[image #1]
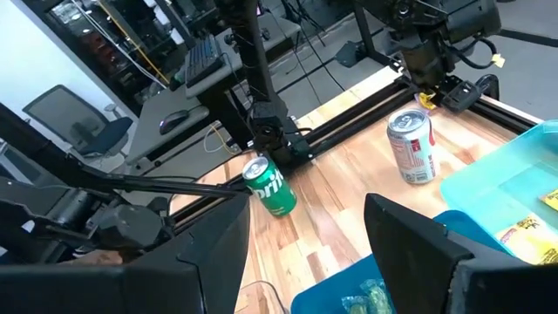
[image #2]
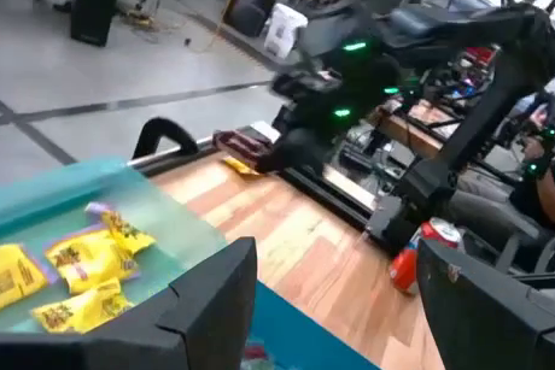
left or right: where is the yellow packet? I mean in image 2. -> left
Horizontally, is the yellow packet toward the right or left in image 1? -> right
